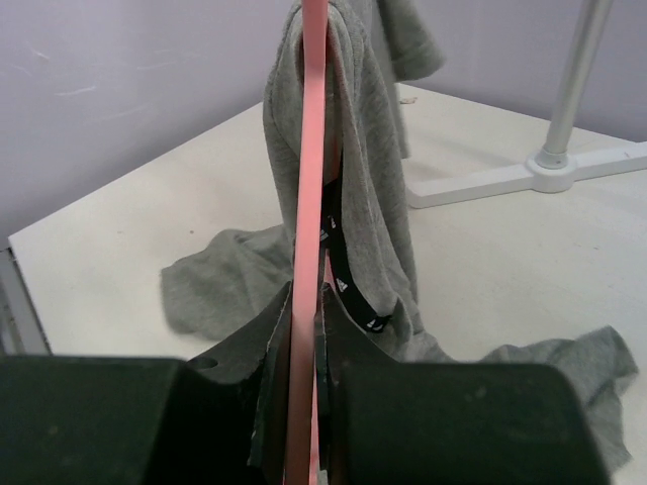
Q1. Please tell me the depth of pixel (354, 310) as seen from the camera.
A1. 21.3 centimetres, roughly.

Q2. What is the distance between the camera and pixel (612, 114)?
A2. Approximately 53.3 centimetres.

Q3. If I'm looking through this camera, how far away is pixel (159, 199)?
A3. I'd say 62.2 centimetres.

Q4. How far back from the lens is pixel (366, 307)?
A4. It's about 21.2 centimetres away.

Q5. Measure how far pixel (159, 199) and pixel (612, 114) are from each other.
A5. They're about 66.7 centimetres apart.

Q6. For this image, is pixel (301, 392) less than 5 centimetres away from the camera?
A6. no

